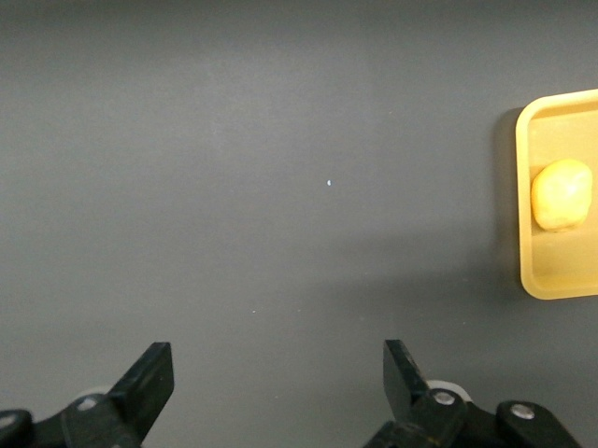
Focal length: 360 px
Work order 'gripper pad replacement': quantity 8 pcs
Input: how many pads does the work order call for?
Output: It calls for 8 pcs.
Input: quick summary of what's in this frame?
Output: A gray surface with a yellow tray at the right edge holding a rounded yellow item, and black gripper parts along the bottom.
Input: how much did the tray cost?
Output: Can't tell from a photo.
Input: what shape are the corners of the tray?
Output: The tray's visible corners are rounded.
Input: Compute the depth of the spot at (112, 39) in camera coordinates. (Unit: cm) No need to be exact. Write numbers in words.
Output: Forty-eight centimetres
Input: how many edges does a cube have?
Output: A cube has 12 edges.
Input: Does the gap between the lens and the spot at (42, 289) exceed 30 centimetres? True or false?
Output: True
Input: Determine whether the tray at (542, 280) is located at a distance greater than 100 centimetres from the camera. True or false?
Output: False
